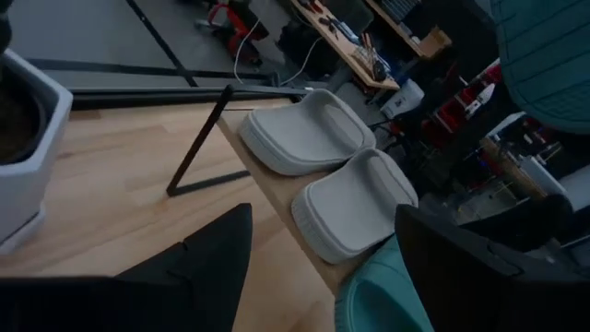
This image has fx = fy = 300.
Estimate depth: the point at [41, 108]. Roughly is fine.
Its depth is about 0.2 m.

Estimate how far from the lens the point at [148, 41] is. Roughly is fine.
2.1 m from the camera.

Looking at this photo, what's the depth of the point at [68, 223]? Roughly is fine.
The point at [68, 223] sits about 0.3 m away.

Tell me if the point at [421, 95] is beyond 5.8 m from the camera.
nope

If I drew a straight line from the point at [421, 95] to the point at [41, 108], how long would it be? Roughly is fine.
It's about 4.1 m.

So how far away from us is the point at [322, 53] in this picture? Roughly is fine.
The point at [322, 53] sits about 2.4 m away.

